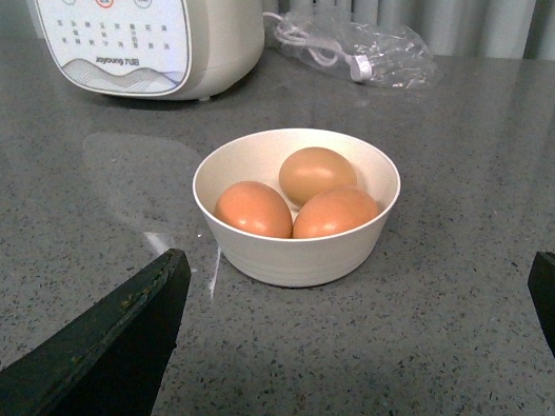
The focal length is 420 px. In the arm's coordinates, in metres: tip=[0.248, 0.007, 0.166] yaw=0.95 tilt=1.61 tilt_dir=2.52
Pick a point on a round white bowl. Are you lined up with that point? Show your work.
Round white bowl: pixel (295, 253)
Spot straight below the gripper: below the image
Gap right in the image: about -0.020 m
Gap up in the image: about 0.079 m
Image right, in the arm's axes = (cos(yaw), sin(yaw)) = (cos(0.95), sin(0.95)) = (0.582, 0.813)
Image up, in the arm's axes = (-sin(yaw), cos(yaw)) = (-0.813, 0.582)
Move = gap right * image right + gap up * image up = -0.020 * (0.582, 0.813) + 0.079 * (-0.813, 0.582) = (-0.076, 0.030) m
Goal = tip + move = (0.248, 0.007) + (-0.076, 0.030) = (0.172, 0.037) m
Length of the move = sqrt((-0.076)^2 + 0.030^2) = 0.082 m
Lined up (within 0.02 m)? 0.082 >= 0.02, so no
